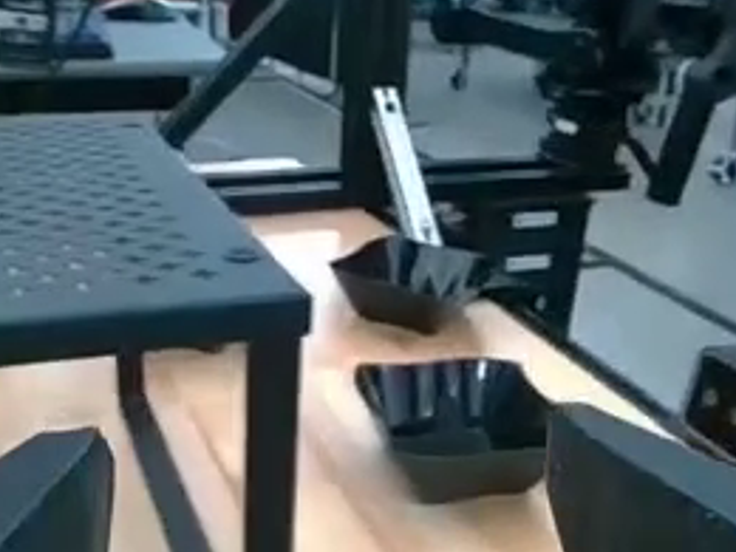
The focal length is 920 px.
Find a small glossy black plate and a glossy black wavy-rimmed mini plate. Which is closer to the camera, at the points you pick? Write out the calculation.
Small glossy black plate: pixel (409, 298), depth ≈ 57.2 cm
Glossy black wavy-rimmed mini plate: pixel (460, 409), depth ≈ 46.0 cm
Depths: 46.0 < 57.2
Closer to the camera: glossy black wavy-rimmed mini plate
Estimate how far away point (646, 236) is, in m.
3.097
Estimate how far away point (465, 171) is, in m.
0.911
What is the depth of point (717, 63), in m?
0.707
